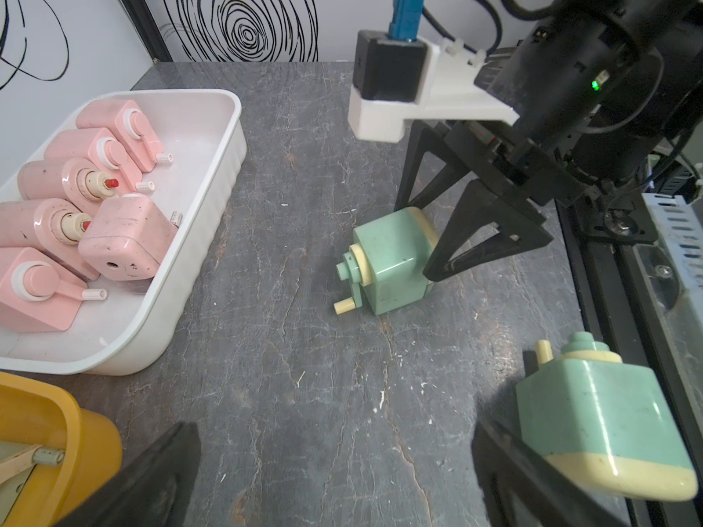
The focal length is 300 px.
What distance is the surface at (x=275, y=453) from the camera at?
A: 36.7 cm B: 23.7 cm
B: 23.7 cm

camera to the surface at (x=487, y=138) longer than camera to the surface at (x=680, y=255)?
A: Yes B: No
B: No

Which is further off, the surface at (x=437, y=93) or the surface at (x=623, y=153)?
A: the surface at (x=437, y=93) B: the surface at (x=623, y=153)
B: the surface at (x=623, y=153)

what depth is the surface at (x=271, y=270) at
A: 32.6 cm B: 15.8 cm
A: 32.6 cm

I'd like to know the distance between the surface at (x=271, y=270) and the surface at (x=275, y=453).
A: 5.9 cm B: 28.1 cm C: 16.7 cm D: 9.9 cm
C: 16.7 cm

From the camera, how far is the surface at (x=664, y=409)?
A: 17.7 cm B: 36.5 cm
A: 17.7 cm

